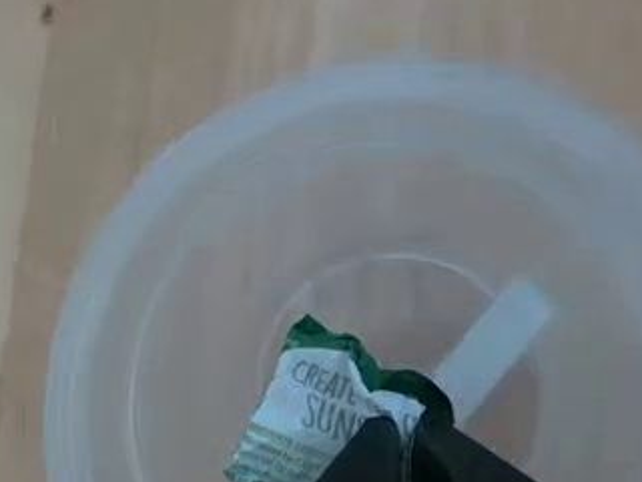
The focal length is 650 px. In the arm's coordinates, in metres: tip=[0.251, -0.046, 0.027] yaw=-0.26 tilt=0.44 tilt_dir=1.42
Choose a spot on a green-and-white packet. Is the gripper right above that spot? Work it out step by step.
Green-and-white packet: pixel (309, 416)
Where the gripper would land: (394, 424)
Offset right in the image ≈ -0.016 m
Offset up in the image ≈ 0.004 m
Image right, in the arm's axes = (cos(yaw), sin(yaw)) = (cos(-0.26), sin(-0.26)) = (0.966, -0.257)
Image up, in the arm's axes = (-sin(yaw), cos(yaw)) = (0.257, 0.966)
Move = offset right · image right + offset up · image up = -0.016 · (0.966, -0.257) + 0.004 · (0.257, 0.966) = (-0.014, 0.008) m
Target = tip + move = (0.251, -0.046) + (-0.014, 0.008) = (0.237, -0.038) m
Distance to move = √((-0.014)² + 0.008²) = 0.016 m
Lined up (within 0.02 m)? 0.016 < 0.02, so yes
